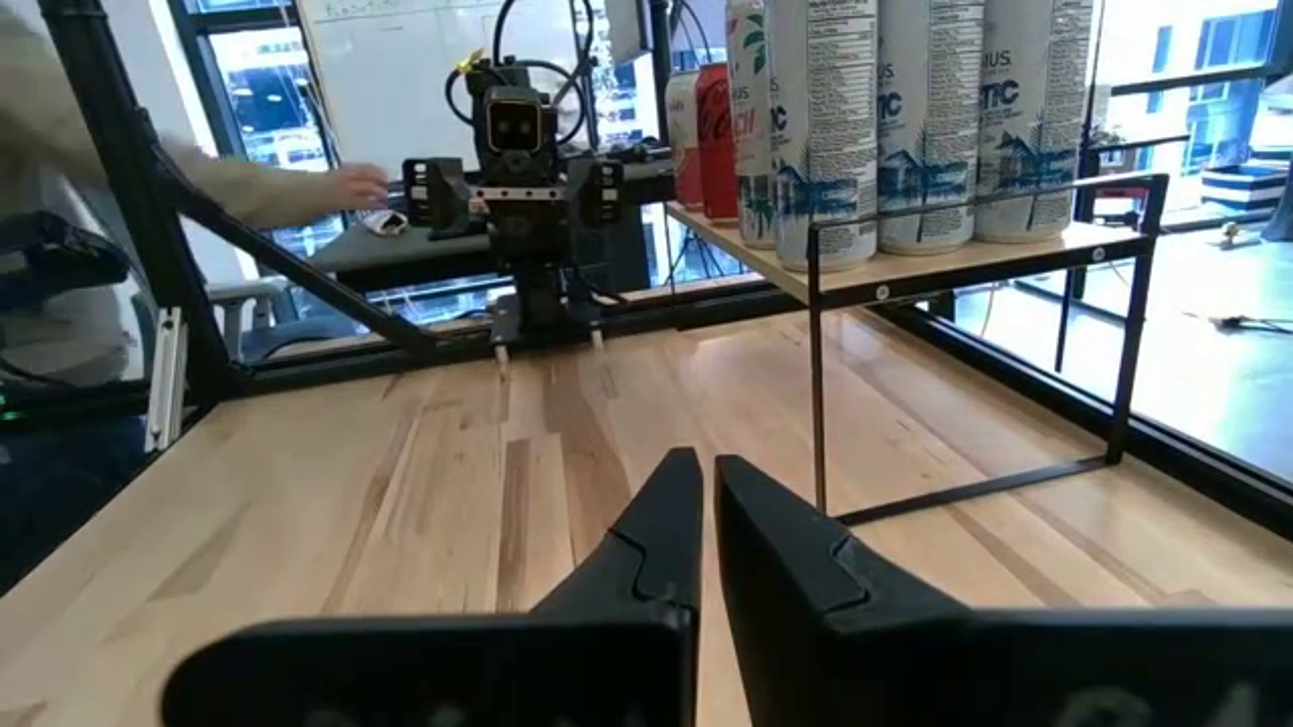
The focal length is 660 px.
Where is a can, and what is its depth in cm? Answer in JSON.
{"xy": [932, 29], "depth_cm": 33.1}
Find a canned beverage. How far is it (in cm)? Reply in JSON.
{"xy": [679, 91], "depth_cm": 57.9}
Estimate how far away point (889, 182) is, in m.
0.363
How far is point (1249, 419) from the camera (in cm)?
196.3
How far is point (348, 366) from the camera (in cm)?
72.5
